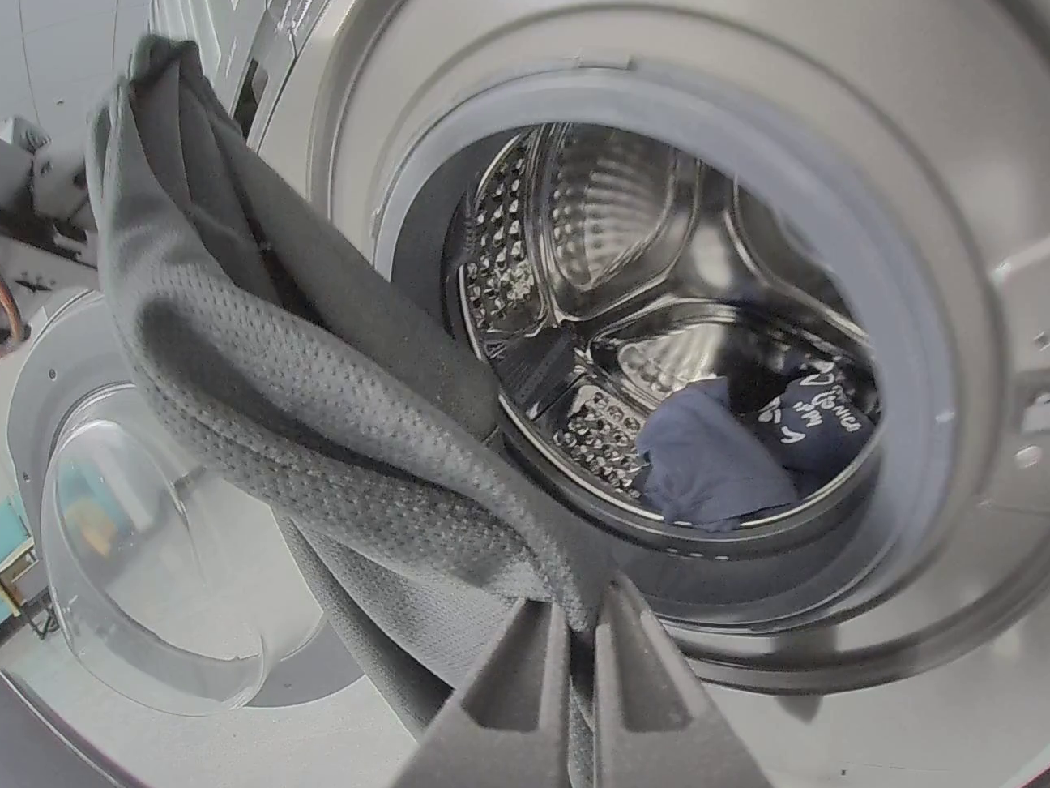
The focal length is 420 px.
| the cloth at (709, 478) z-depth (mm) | 293 |
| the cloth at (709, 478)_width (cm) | 10.0 |
